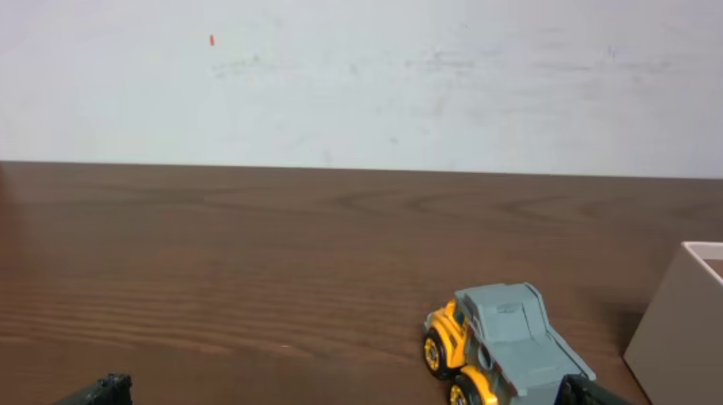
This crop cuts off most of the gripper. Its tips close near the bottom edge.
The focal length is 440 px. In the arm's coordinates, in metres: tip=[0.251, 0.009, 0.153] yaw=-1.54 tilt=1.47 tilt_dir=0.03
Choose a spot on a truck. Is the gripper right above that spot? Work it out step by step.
Truck: pixel (503, 357)
Where the gripper would land: below the image
Error right in the image ≈ 0.093 m
Error up in the image ≈ 0.111 m
Image right, in the arm's axes = (cos(yaw), sin(yaw)) = (cos(-1.54), sin(-1.54)) = (0.031, -1.000)
Image up, in the arm's axes = (-sin(yaw), cos(yaw)) = (1.000, 0.031)
Move = error right × image right + error up × image up = 0.093 × (0.031, -1.000) + 0.111 × (1.000, 0.031) = (0.114, -0.090) m
Target = tip + move = (0.251, 0.009) + (0.114, -0.090) = (0.365, -0.081) m
Length of the move = √(0.114² + (-0.090)²) = 0.145 m
Lined up (within 0.02 m)? 0.145 ≥ 0.02, so no
